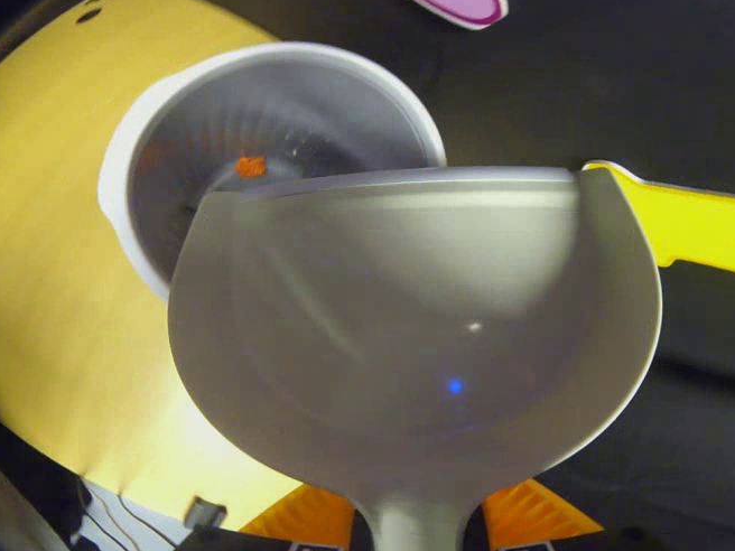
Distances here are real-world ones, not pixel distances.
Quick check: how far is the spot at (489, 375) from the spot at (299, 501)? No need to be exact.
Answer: approximately 10 centimeters
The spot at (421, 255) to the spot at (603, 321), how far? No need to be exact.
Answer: approximately 9 centimeters
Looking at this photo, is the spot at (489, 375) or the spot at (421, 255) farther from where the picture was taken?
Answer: the spot at (421, 255)
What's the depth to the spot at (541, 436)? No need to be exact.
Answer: approximately 11 centimeters
